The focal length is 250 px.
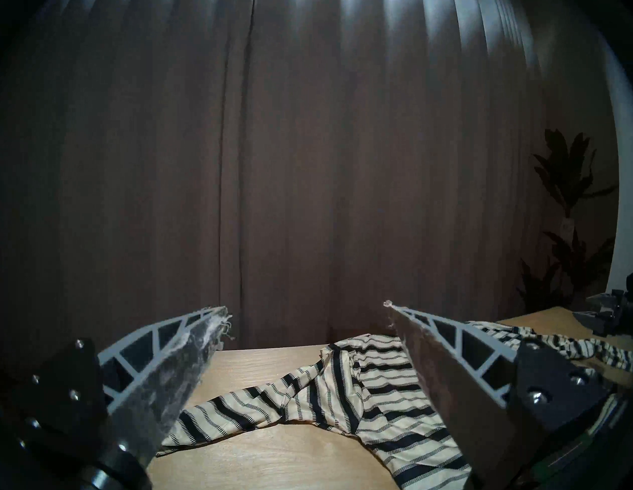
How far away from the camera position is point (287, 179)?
3.318 feet

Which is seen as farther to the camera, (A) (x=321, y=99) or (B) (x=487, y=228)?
(B) (x=487, y=228)

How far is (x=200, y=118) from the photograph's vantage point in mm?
875

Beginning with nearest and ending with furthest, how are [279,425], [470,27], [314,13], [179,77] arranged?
[279,425] → [179,77] → [314,13] → [470,27]

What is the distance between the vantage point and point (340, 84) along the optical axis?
3.303 feet

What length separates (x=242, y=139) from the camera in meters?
0.941

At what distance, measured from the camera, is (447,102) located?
1120 mm

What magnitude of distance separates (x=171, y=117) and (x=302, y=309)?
0.970m

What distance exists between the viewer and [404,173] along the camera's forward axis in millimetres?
1133

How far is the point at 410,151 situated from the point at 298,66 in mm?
630

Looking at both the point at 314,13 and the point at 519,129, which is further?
the point at 519,129

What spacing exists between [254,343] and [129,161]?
92.5 centimetres

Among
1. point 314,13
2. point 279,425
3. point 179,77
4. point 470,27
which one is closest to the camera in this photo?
point 279,425

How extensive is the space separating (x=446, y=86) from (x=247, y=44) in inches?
38.13

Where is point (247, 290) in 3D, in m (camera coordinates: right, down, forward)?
(-0.298, 0.195, 1.038)

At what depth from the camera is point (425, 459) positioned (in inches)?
10.06

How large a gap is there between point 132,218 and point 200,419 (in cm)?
87.6

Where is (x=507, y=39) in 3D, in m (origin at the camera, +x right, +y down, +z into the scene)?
(1.218, -1.304, 1.150)

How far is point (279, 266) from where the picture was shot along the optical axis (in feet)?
3.482

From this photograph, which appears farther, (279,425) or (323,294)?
(323,294)

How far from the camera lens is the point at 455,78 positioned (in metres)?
1.116

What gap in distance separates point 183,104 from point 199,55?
0.697 feet

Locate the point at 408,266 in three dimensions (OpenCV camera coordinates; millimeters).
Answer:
(469, 109, 1225)
